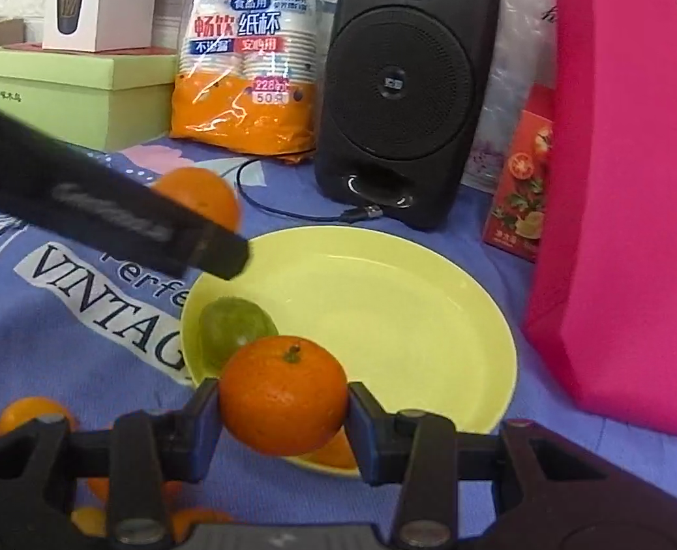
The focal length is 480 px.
Which is closer to where the photo was taken from, the blue printed cloth seen at (15, 351) or the surface at (436, 158)?
Answer: the blue printed cloth seen at (15, 351)
Judge whether the green fruit seen at (235, 329) lies more than 10 centimetres away from the camera. Reply YES or NO.
Answer: YES
how far apart the surface at (566, 14) and the green fruit seen at (235, 329)
(in centimeters) Round it. Don't use digits.
Answer: thirty-one centimetres
What is the distance between the camera and the surface at (566, 14), in centimeters? Round it. Don't use digits.
Answer: twenty-nine centimetres
How long would a straight line from the surface at (436, 158) to the blue printed cloth seen at (15, 351) be, in centimeters? Round it. Don't use digits.
Answer: thirty-one centimetres
Which is the more faraway one, the surface at (317, 183) or the surface at (413, 344)?
Answer: the surface at (317, 183)
How much farther from the viewer is the surface at (516, 105) than the surface at (615, 32), in centimeters? Round it. Don't use digits.
Answer: twenty centimetres
In this image, is the surface at (623, 408) over 10 centimetres away from the camera? Reply YES or NO.
Answer: YES
